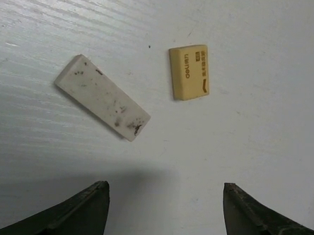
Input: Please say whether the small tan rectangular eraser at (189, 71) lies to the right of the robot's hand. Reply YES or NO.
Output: YES
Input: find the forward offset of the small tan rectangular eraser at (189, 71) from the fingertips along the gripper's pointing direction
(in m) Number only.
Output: 0.071
